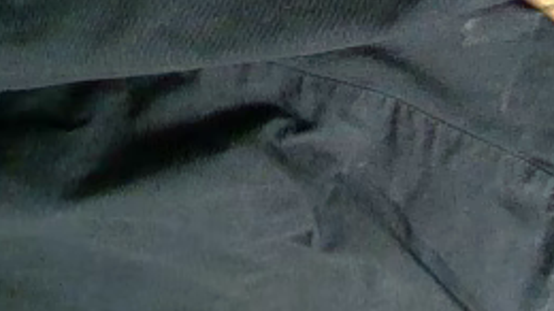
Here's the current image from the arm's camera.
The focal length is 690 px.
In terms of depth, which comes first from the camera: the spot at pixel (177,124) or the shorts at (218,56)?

shorts at (218,56)

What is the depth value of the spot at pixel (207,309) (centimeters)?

23

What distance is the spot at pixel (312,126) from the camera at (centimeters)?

20

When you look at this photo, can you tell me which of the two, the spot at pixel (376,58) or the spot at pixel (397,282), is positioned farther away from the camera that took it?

spot at pixel (397,282)

